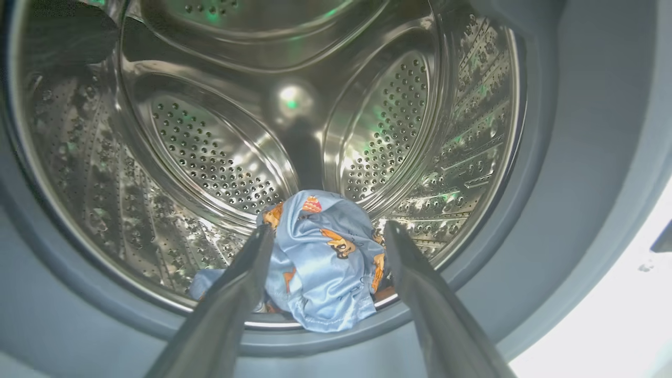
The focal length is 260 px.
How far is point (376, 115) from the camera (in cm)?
43.4
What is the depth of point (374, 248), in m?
0.282
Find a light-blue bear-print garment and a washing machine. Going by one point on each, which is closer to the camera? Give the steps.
Light-blue bear-print garment: at (327, 266), depth ≈ 23.9 cm
Washing machine: at (197, 97), depth ≈ 38.7 cm
Comparison: 23.9 < 38.7
Closer to the camera: light-blue bear-print garment
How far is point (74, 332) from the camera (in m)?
0.136
